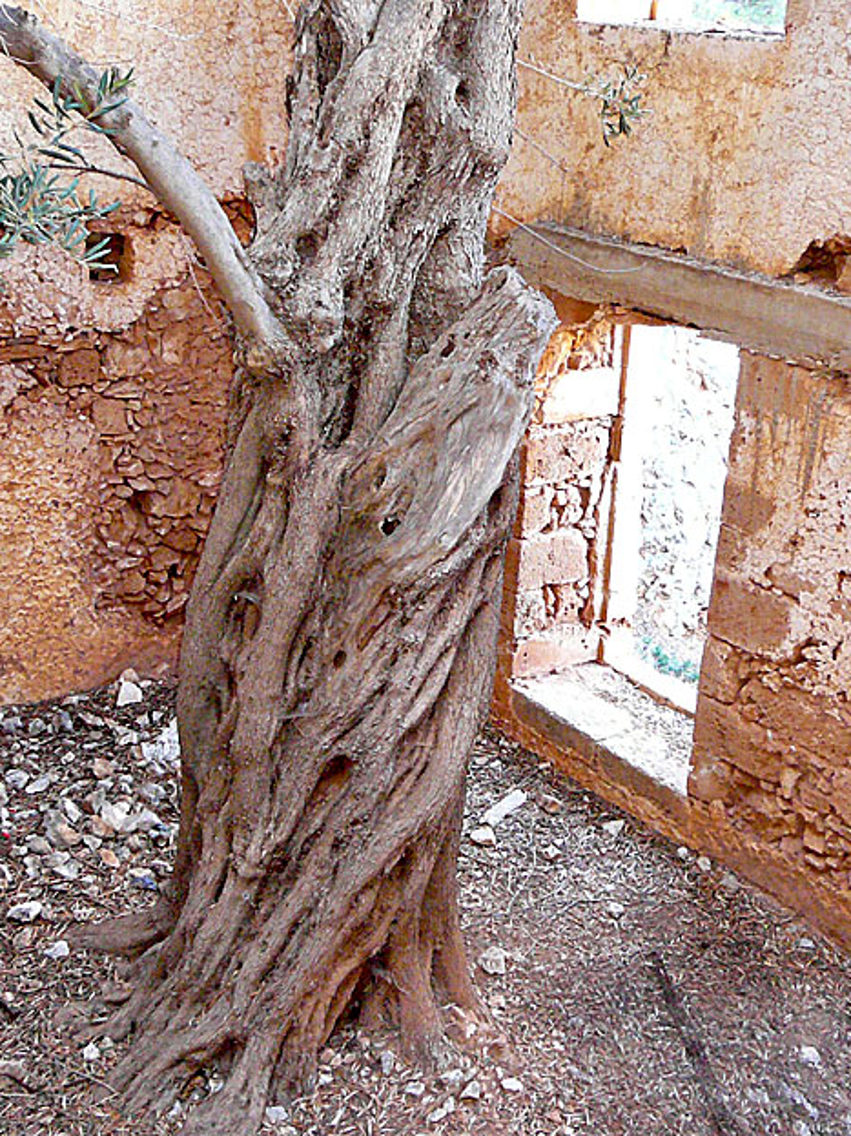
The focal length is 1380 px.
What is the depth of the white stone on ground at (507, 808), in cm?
538.3
